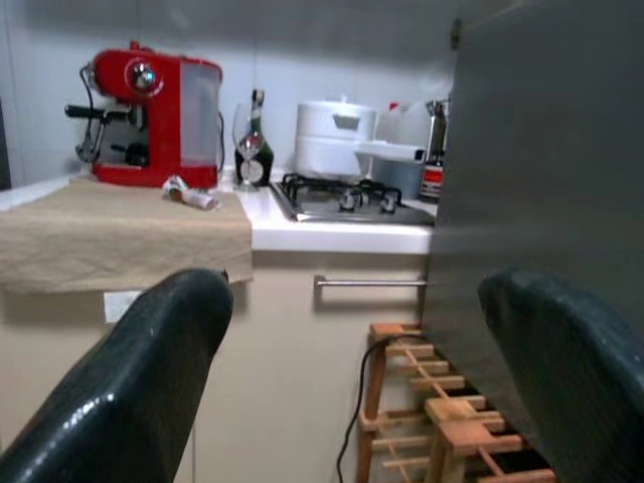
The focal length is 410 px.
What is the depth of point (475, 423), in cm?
46.4
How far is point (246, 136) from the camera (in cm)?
100.0
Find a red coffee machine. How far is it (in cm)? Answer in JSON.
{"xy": [166, 95], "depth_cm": 83.9}
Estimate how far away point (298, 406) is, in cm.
72.6
